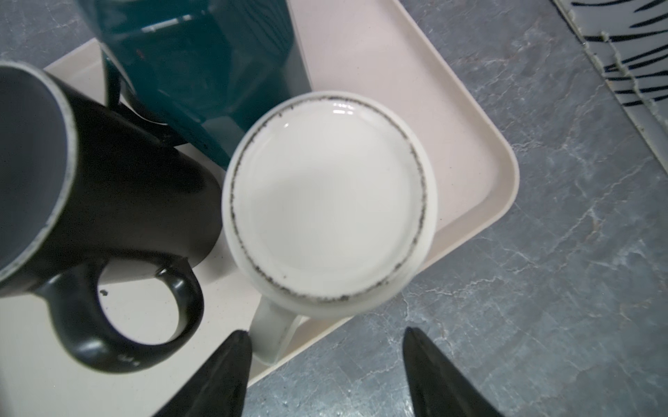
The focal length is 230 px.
Query: How far ahead of the fingertips, along the approach axis, is the white mug near <327, 195>?
Result: 0.014 metres
Query: How far is the white mug near <327, 195> displaced vertically from the end effector's aim, in the end effector frame?
Result: up by 0.054 metres
